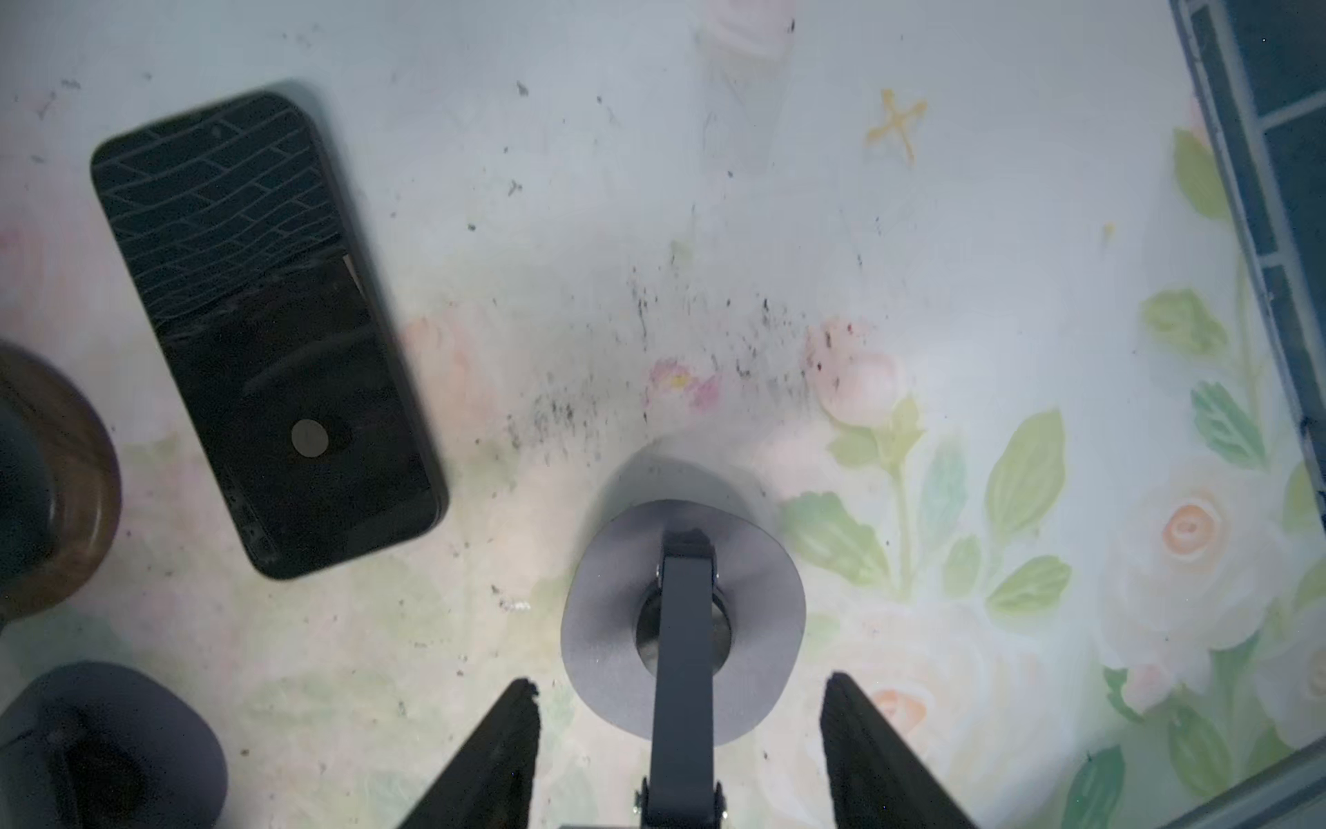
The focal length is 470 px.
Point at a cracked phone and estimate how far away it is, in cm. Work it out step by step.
Position in the image: (218, 191)
Endpoints: (171, 373), (376, 294)
Size in pixels = sqrt((376 - 171)^2 + (373 - 294)^2) = 220 px
True size: about 7.5 cm
Distance = focal length * true size / size in pixels = 470 * 7.5 / 220 = 16.0 cm
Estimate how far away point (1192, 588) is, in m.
0.205
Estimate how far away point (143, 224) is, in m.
0.157
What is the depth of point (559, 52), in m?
0.168
